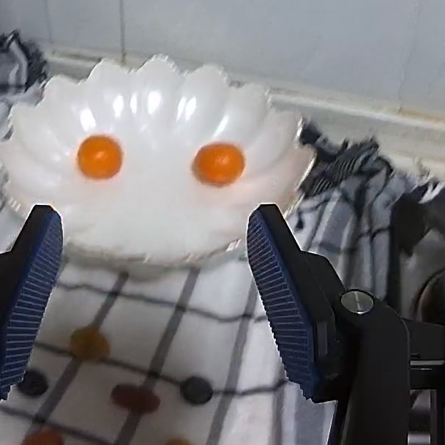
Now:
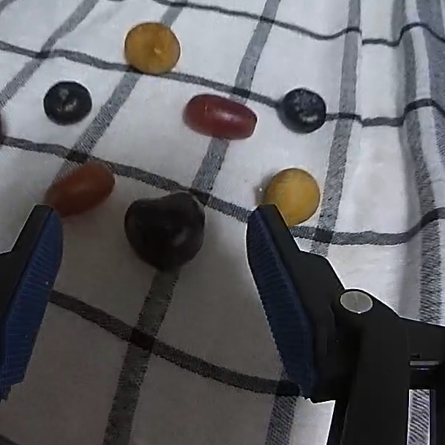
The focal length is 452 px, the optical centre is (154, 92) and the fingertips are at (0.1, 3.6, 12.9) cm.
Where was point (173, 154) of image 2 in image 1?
[103, 421]
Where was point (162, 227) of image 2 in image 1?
out of view
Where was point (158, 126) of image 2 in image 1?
[93, 402]
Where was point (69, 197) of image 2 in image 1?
out of view
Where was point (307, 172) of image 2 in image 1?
[189, 442]
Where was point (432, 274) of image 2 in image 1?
out of view
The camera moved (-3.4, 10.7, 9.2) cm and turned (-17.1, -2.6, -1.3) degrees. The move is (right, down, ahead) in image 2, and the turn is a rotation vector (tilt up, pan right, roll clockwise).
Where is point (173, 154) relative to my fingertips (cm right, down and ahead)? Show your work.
Match in image 1: (103, 421)
Lens distortion: too large to triangulate
Depth ≈ 19.6 cm
Right of the camera = (x - centre x) × depth / focal length = (173 - 154) × 19.6 / 452 = 0.8 cm
Down from the camera = (y - centre y) × depth / focal length = (154 - 92) × 19.6 / 452 = 2.7 cm
From the fingertips = (right, down, depth) - fingertips = (0.8, 2.7, 19.6) - (0.1, 3.6, 12.9) = (0.7, -0.9, 6.7) cm
Is that point where the fingertips would close? no
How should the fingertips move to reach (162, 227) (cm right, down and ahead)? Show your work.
Match in image 1: out of view, so can't triangulate
Depth ≈ 15.1 cm
Right of the camera ≈ 0.3 cm
Down from the camera ≈ 4.7 cm
From the fingertips = (right, down, depth) - fingertips = (0.3, 4.7, 15.1) - (0.1, 3.6, 12.9) = (0.2, 1.1, 2.2) cm
Is that point where the fingertips would close? no
